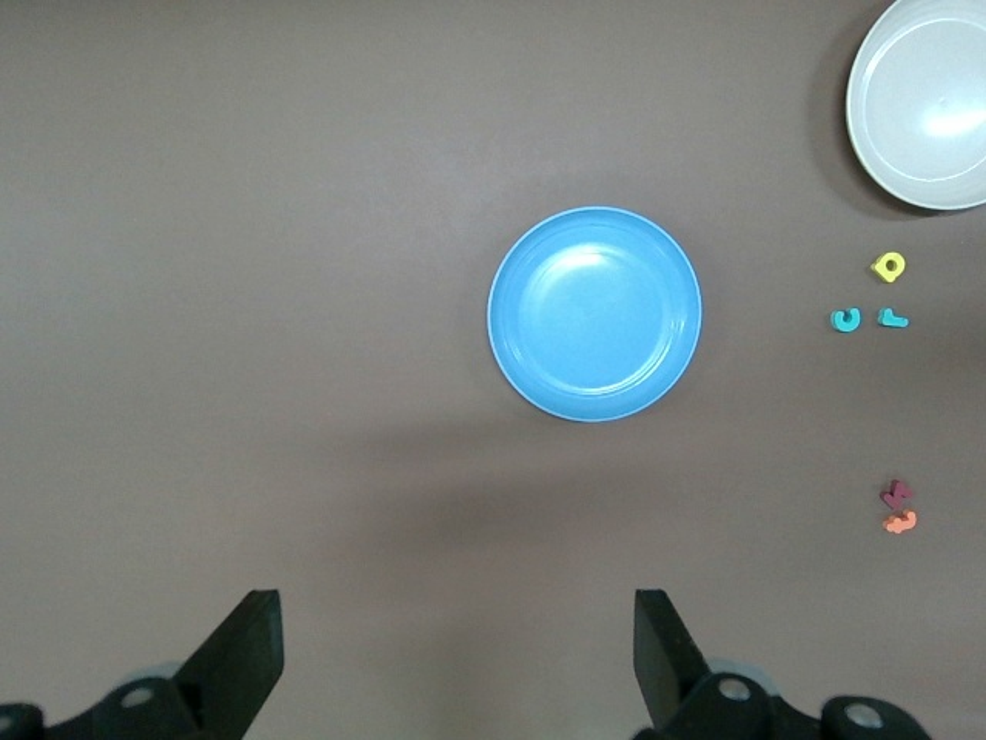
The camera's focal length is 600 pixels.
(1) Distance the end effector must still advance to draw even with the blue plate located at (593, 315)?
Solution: About 16.1 in.
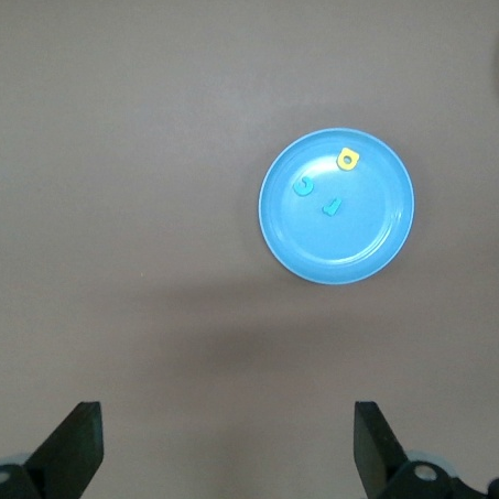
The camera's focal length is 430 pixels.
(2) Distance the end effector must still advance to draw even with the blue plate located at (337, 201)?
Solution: About 15.7 in.
